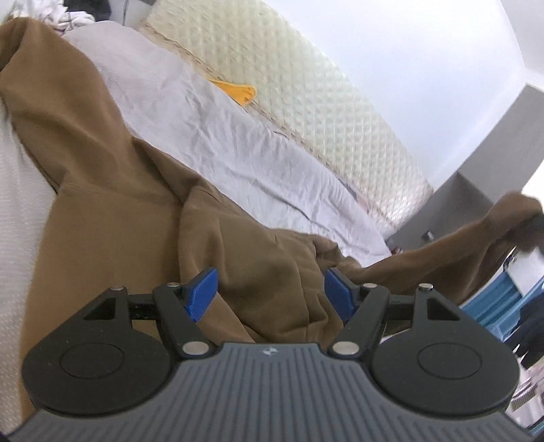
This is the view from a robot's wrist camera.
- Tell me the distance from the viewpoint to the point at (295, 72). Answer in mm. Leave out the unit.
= 990
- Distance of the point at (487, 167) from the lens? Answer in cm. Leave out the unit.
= 130.9
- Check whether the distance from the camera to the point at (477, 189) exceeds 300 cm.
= no
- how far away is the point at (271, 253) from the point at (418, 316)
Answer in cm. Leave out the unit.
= 32.9
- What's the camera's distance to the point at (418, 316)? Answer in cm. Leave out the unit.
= 7.2
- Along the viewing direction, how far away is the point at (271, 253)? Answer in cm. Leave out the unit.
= 39.6
